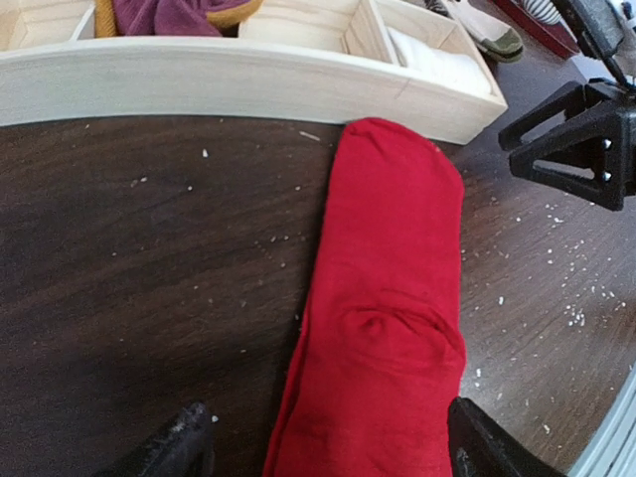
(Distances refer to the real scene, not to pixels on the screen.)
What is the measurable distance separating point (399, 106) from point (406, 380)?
150 millimetres

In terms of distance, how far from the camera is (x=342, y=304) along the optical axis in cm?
14.6

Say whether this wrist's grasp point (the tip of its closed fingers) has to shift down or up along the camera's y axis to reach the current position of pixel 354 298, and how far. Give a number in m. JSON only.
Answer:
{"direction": "up", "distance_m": 0.030}

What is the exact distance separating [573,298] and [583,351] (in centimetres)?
4.6

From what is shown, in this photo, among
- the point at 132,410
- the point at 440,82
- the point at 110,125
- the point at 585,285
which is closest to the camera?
the point at 132,410

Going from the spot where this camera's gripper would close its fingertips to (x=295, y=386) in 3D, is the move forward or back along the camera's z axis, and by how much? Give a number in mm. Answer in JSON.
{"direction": "forward", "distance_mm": 38}

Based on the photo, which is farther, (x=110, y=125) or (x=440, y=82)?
(x=440, y=82)

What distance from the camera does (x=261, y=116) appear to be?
0.178 metres

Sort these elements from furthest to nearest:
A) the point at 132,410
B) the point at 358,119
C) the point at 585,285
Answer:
1. the point at 585,285
2. the point at 358,119
3. the point at 132,410

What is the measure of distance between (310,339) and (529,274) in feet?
0.558

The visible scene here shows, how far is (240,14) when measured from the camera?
11.9cm

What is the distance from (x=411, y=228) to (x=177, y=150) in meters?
0.131

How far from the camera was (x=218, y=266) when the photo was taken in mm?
144

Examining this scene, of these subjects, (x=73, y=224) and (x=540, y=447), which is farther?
(x=540, y=447)

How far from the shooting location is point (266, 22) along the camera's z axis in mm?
197

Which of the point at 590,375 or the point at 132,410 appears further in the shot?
the point at 590,375

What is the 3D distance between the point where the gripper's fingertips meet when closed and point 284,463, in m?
0.044

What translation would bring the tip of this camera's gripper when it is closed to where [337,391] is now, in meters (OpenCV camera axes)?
(0.003, 0.008, 0.038)

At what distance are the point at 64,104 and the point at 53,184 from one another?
0.145 ft

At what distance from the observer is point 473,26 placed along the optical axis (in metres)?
0.302

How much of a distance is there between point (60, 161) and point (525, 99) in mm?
422

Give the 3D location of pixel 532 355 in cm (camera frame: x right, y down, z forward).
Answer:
(13.8, 7.2, 18.9)

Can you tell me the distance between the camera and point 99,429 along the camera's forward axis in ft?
0.337

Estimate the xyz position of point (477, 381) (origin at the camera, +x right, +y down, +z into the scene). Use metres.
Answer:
(0.086, 0.076, 0.168)

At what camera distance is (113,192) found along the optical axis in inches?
5.40

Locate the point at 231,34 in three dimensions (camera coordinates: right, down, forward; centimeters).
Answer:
(-4.6, -10.1, 13.2)

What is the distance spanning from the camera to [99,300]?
0.121 metres
